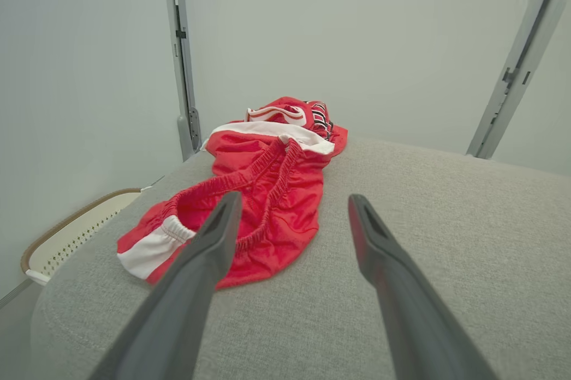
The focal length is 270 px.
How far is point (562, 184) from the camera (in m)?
0.421
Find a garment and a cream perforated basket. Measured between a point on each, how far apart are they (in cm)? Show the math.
Garment: pixel (273, 149), depth ≈ 32.4 cm
Cream perforated basket: pixel (45, 255), depth ≈ 53.8 cm
Offset across the image ≈ 53.4 cm
Depth offset = 53.8 − 32.4 = 21.4 cm
Distance = √(offset across the image² + depth offset²) = √(53.4² + 21.4²) = 57.5 cm
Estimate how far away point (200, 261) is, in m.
0.072
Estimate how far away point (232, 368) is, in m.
0.191
